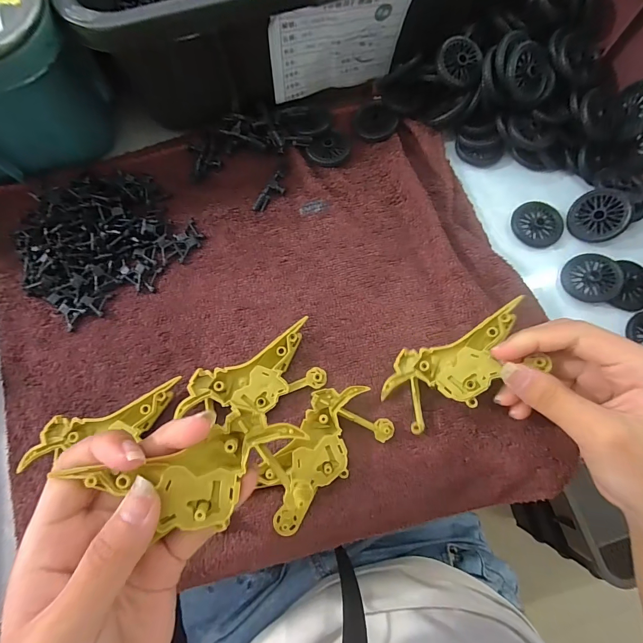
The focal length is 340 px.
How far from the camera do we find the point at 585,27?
253 millimetres

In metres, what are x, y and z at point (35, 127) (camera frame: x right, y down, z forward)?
(-0.203, -0.137, 0.241)

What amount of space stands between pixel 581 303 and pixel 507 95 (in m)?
0.163

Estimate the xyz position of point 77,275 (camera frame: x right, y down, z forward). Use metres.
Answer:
(-0.178, -0.033, 0.248)

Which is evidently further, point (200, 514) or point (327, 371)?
point (327, 371)

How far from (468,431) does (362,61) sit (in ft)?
0.983

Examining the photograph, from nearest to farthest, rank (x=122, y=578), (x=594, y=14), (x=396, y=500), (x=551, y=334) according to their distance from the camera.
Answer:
(x=122, y=578) < (x=551, y=334) < (x=396, y=500) < (x=594, y=14)

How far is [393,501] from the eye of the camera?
222 mm

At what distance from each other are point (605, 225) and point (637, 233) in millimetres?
44

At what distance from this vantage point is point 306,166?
0.276 metres

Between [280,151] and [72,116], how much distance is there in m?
0.153

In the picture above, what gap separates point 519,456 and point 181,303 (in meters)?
0.257

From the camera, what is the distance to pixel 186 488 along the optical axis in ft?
0.511

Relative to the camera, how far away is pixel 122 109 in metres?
0.300

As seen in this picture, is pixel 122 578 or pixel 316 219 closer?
pixel 122 578

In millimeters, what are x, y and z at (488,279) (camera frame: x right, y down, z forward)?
(122, -31, 249)

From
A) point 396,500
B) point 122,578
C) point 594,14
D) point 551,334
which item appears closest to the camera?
point 122,578

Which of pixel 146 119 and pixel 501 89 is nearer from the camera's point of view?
pixel 501 89

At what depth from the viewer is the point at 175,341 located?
24.8cm

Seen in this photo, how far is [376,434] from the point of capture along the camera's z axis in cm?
22.7

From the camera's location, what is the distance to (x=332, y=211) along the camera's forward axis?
273mm

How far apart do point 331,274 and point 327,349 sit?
0.191ft

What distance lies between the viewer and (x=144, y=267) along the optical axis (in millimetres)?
258
